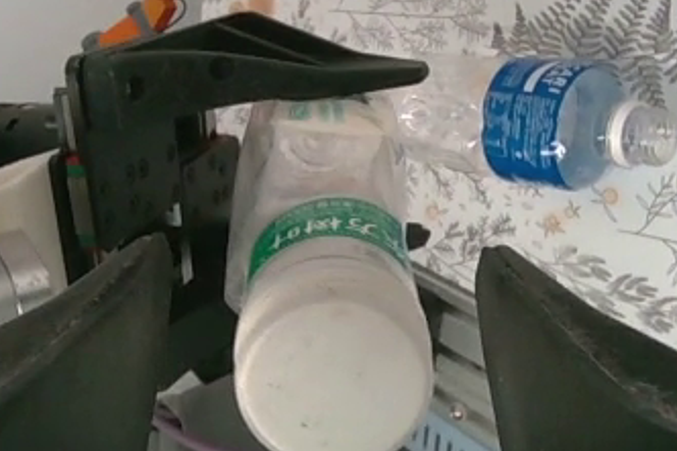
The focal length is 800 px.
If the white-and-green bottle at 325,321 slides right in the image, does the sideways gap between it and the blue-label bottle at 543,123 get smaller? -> yes
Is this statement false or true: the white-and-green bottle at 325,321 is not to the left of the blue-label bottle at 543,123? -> false
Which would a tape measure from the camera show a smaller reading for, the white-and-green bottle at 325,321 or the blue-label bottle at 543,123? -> the white-and-green bottle
